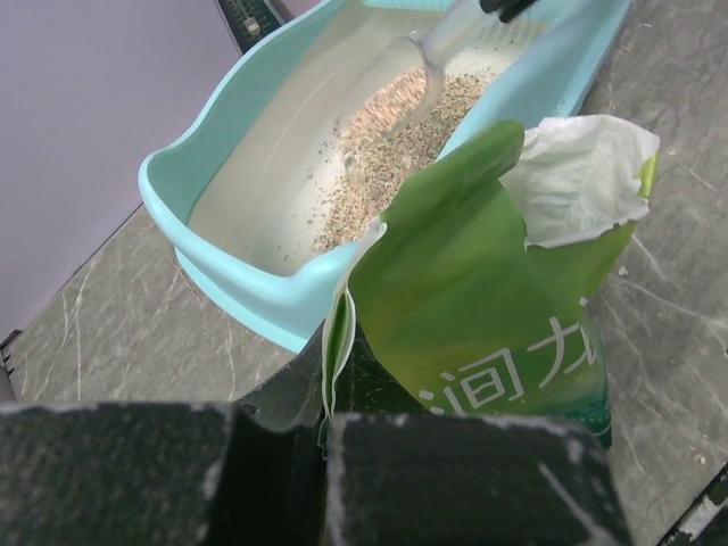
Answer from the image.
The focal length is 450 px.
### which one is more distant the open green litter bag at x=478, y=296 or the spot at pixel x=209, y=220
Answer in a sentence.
Comparing the open green litter bag at x=478, y=296 with the spot at pixel x=209, y=220, the object at greater depth is the spot at pixel x=209, y=220.

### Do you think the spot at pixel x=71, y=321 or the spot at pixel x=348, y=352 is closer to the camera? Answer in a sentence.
In the depth comparison of the spot at pixel x=71, y=321 and the spot at pixel x=348, y=352, the closer one is the spot at pixel x=348, y=352.

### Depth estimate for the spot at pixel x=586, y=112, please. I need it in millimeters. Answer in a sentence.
The spot at pixel x=586, y=112 appears at a camera distance of 459 millimetres.

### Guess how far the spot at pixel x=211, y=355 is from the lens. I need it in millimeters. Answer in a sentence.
The camera is separated from the spot at pixel x=211, y=355 by 514 millimetres.

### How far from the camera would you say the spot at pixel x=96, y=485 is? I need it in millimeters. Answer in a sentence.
Judging by eye, the spot at pixel x=96, y=485 is 30 millimetres from the camera.

